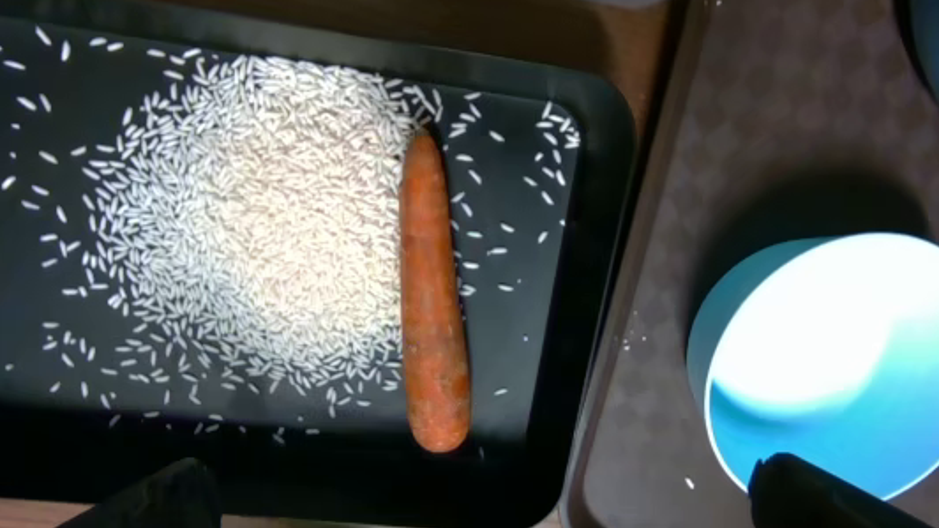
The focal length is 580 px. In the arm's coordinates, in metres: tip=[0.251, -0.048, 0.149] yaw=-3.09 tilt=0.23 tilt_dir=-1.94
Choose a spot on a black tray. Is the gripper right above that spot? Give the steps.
Black tray: at (4, 444)
Going straight down, the gripper lands at: (446, 286)
Error right in the image ≈ -0.190 m
Error up in the image ≈ -0.070 m
Image right, in the arm's axes = (cos(yaw), sin(yaw)) = (cos(-3.09), sin(-3.09)) = (-0.999, -0.052)
Image up, in the arm's axes = (-sin(yaw), cos(yaw)) = (0.052, -0.999)
Move = error right × image right + error up × image up = -0.190 × (-0.999, -0.052) + (-0.070) × (0.052, -0.999) = (0.186, 0.080) m
Target = tip + move = (0.251, -0.048) + (0.186, 0.080) = (0.437, 0.032) m
Distance to move = √(0.186² + 0.080²) = 0.202 m
Lined up (within 0.02 m)? 0.202 ≥ 0.02, so no
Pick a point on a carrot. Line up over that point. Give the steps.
Carrot: at (435, 355)
Going straight down, the gripper lands at: (446, 286)
Error right in the image ≈ -0.005 m
Error up in the image ≈ -0.027 m
Image right, in the arm's axes = (cos(yaw), sin(yaw)) = (cos(-3.09), sin(-3.09)) = (-0.999, -0.052)
Image up, in the arm's axes = (-sin(yaw), cos(yaw)) = (0.052, -0.999)
Move = error right × image right + error up × image up = -0.005 × (-0.999, -0.052) + (-0.027) × (0.052, -0.999) = (0.004, 0.027) m
Target = tip + move = (0.251, -0.048) + (0.004, 0.027) = (0.255, -0.021) m
Distance to move = √(0.004² + 0.027²) = 0.027 m
Lined up already (within 0.02 m)? 0.027 ≥ 0.02, so no
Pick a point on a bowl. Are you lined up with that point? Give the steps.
Bowl: at (842, 334)
Going straight down, the gripper lands at: (446, 286)
Error right in the image ≈ 0.185 m
Error up in the image ≈ -0.030 m
Image right, in the arm's axes = (cos(yaw), sin(yaw)) = (cos(-3.09), sin(-3.09)) = (-0.999, -0.052)
Image up, in the arm's axes = (-sin(yaw), cos(yaw)) = (0.052, -0.999)
Move = error right × image right + error up × image up = 0.185 × (-0.999, -0.052) + (-0.030) × (0.052, -0.999) = (-0.186, 0.020) m
Target = tip + move = (0.251, -0.048) + (-0.186, 0.020) = (0.065, -0.028) m
Distance to move = √((-0.186)² + 0.020²) = 0.187 m
Lined up (within 0.02 m)? 0.187 ≥ 0.02, so no
